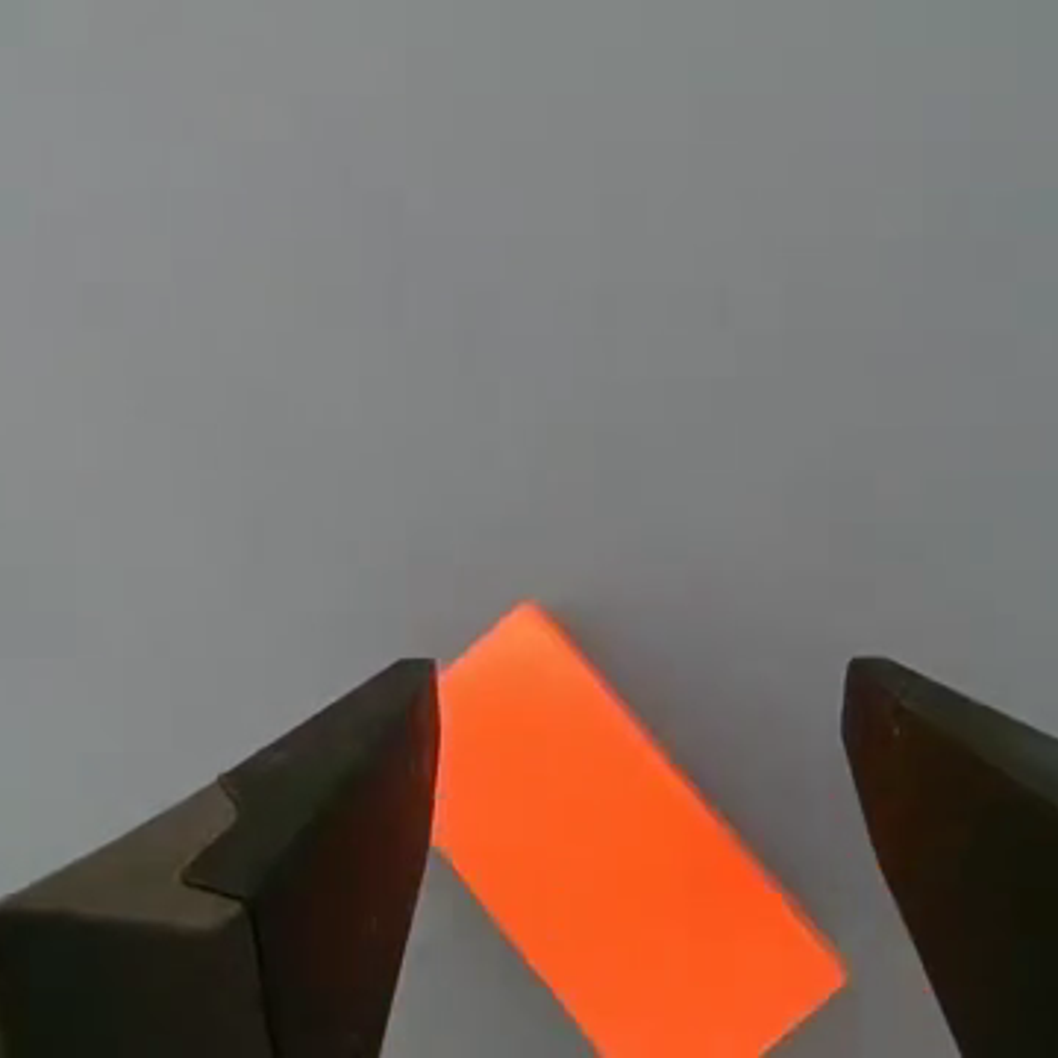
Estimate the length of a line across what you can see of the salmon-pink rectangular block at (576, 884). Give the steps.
Physical span ≈ 2.9 cm
Endpoints: (511, 940), (690, 787)
Apparent span = √((690 - 511)² + (940 - 787)²) = 235 px
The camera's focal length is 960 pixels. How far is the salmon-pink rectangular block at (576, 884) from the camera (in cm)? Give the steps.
Depth = focal length × physical span / apparent span = 960 × 2.9 / 235 = 11.8 cm
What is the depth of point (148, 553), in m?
0.135
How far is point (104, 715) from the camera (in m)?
0.132
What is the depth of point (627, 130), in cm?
13.6
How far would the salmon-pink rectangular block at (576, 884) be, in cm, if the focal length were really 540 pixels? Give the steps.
Depth = focal length × physical span / apparent span = 540 × 2.9 / 235 = 6.7 cm
